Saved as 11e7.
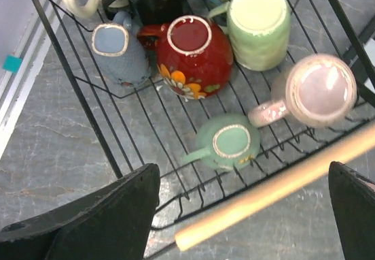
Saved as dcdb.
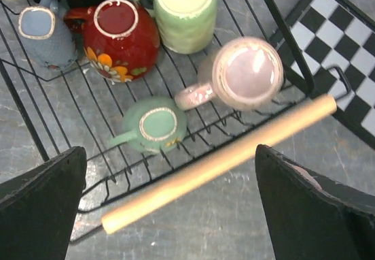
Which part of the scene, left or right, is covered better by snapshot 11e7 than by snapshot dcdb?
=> Left.
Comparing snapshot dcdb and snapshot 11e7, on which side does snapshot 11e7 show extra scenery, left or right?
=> Left.
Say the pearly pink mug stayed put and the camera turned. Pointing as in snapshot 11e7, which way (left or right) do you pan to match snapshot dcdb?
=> Right.
